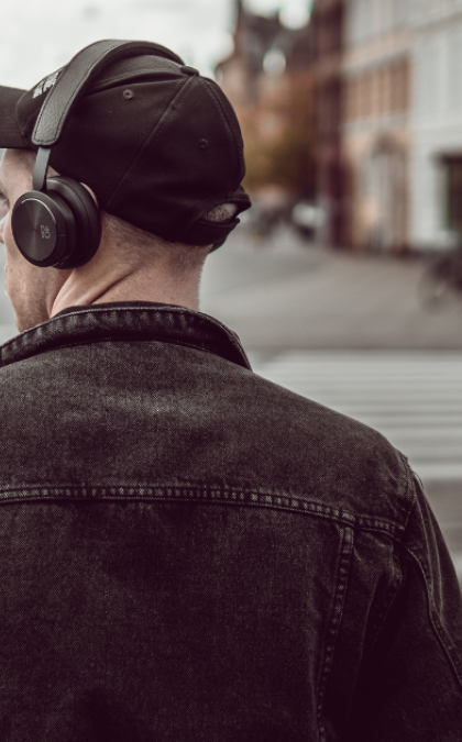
Operator: How long would the headphone ear cup at (x=80, y=219) be if I held it up to a ruler? Give it in m. Use a full sentence.
Robot: Measured end to end, the headphone ear cup at (x=80, y=219) is approximately 0.07 m.
Operator: What would the black over-ear headphones at (x=66, y=199) measure tip to tip? Give it in m. Use a full sentence.
Robot: End to end, the black over-ear headphones at (x=66, y=199) spans about 0.19 m.
